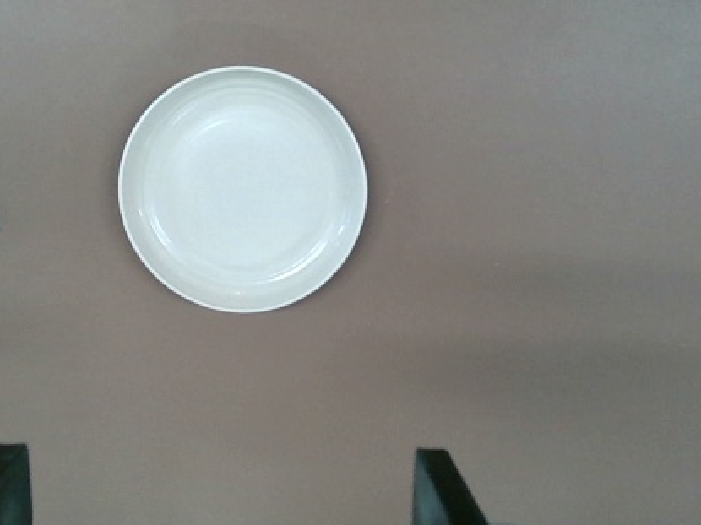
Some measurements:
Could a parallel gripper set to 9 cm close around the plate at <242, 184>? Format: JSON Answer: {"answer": false}
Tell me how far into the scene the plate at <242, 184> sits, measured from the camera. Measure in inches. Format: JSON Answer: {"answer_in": 21.3}
